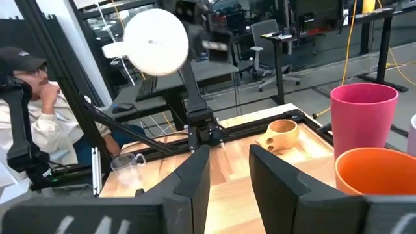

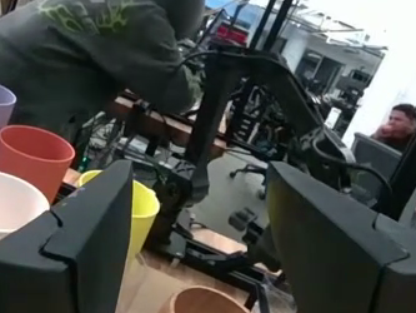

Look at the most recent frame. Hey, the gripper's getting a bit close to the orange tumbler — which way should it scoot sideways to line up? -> left
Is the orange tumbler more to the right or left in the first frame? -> right
